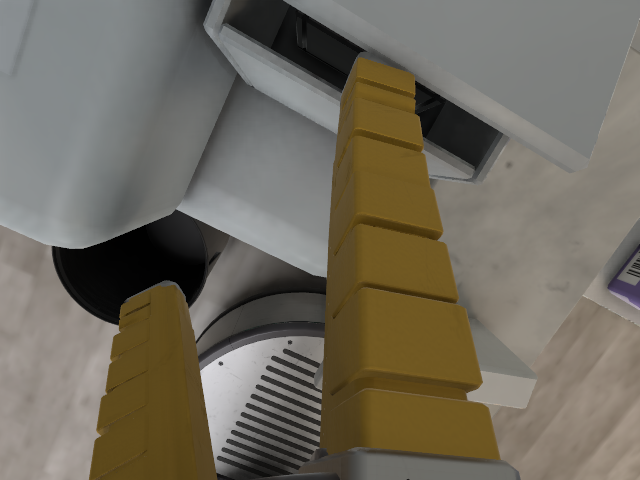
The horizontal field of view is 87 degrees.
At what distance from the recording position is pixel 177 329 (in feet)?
0.38

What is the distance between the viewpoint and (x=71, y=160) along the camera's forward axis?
12.8 centimetres

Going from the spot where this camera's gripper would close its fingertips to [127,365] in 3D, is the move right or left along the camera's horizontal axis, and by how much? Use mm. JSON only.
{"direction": "left", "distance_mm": 56}

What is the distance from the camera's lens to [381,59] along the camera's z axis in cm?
8.9

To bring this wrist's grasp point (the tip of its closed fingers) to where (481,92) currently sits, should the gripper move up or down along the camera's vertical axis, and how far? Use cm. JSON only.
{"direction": "up", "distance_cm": 4.7}

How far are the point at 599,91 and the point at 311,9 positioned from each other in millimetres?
84

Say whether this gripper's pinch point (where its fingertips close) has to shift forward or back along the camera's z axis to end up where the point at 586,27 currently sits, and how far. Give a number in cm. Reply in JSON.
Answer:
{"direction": "back", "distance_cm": 4.4}

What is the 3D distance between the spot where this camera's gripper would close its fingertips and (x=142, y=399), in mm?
75

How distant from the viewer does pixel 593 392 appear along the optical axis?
0.95 metres

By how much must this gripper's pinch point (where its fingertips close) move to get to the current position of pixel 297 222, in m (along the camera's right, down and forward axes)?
(-0.013, -0.021, 0.106)

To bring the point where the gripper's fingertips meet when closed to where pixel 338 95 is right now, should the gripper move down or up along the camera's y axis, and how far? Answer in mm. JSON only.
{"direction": "up", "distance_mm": 65}

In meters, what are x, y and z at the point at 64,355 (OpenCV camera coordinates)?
(-0.650, 0.294, 0.859)

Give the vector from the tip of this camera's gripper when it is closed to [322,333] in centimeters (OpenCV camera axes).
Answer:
(0.8, 15.9, 46.2)

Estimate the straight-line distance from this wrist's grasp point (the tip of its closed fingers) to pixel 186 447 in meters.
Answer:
0.08

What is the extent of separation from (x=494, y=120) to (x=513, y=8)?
0.03 meters

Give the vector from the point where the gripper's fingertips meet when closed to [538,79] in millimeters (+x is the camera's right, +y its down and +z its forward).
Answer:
(63, -52, -48)

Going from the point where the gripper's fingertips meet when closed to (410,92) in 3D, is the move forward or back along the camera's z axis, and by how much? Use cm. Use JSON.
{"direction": "back", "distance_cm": 5.5}

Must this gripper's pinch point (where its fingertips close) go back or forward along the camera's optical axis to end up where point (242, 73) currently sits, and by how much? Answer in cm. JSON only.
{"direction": "forward", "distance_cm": 4.7}

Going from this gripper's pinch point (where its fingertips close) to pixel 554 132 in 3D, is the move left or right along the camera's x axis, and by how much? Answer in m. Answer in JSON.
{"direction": "right", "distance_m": 0.068}
